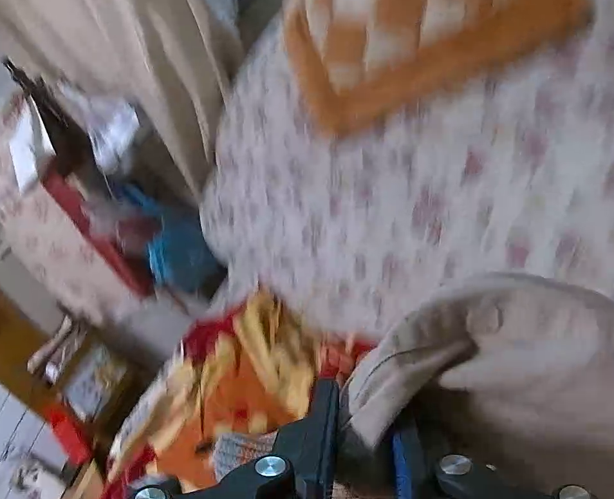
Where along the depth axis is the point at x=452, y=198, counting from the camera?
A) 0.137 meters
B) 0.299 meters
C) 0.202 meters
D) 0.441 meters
D)
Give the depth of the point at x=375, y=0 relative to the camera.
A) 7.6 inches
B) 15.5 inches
B)
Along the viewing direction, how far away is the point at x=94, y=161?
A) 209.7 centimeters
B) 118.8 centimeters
B)
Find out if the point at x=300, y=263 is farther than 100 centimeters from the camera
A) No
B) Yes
A)
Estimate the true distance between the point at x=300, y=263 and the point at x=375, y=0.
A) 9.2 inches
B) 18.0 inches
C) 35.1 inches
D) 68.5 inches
B)
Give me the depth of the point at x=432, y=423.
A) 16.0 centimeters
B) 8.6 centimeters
B)
